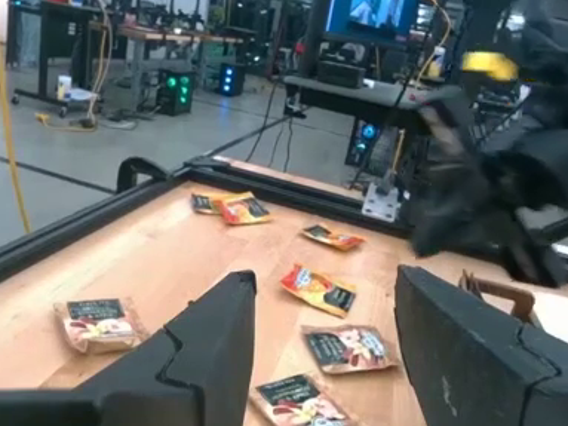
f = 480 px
Taking depth into account, point [205, 356] and point [92, 131] are 13.9 ft apart.
When point [57, 91] and point [205, 356] are compared by distance to the camera, the closer is point [205, 356].
The distance from the camera to point [80, 17] is 13.0 ft.
Seen from the camera, point [512, 337] lies at a depth of 0.2 ft.
The distance between the lens and point [92, 131] is 12.9 ft.
From where the picture was taken, point [68, 33] is about 14.0 ft away.
